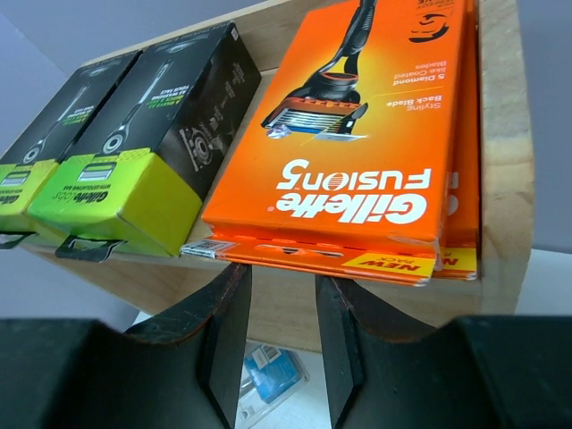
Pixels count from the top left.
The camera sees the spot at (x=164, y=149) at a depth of 21.5 cm.
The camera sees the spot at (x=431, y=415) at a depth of 3.8 cm.
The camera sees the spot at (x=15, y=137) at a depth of 59.1 cm.
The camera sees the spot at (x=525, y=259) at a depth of 12.6 cm.
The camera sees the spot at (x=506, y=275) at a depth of 13.7 cm.
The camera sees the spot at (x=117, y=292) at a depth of 41.1 cm.
